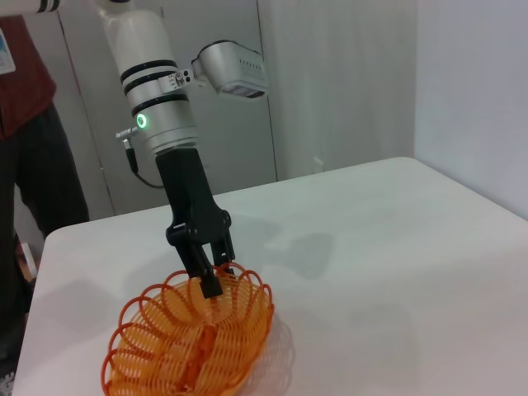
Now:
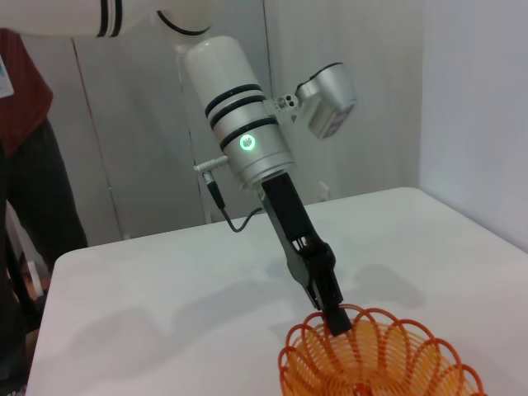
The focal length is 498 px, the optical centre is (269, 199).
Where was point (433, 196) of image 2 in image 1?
[427, 165]
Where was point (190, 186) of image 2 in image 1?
hidden
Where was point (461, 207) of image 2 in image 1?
[456, 175]
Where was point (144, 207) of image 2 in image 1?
[137, 186]
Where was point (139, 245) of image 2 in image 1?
[130, 220]
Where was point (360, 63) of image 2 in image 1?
[353, 32]
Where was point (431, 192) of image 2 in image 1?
[425, 161]
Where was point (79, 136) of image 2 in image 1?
[68, 115]
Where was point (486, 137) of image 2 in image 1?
[481, 102]
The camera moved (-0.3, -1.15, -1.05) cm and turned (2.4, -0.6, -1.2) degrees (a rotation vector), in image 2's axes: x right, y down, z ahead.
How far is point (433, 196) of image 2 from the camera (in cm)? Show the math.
Match in image 1: (427, 165)
Lens distortion: small
Corrected for the turn = (427, 165) rotated by (-2.4, 0.6, 1.2) degrees = (433, 189)
Shift in y = 189 - 196 = -7 px, too small to triangulate
Depth by eye: about 85.5 cm
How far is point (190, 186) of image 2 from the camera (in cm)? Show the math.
Match in image 1: hidden, so can't triangulate
Depth by eye: about 198.4 cm
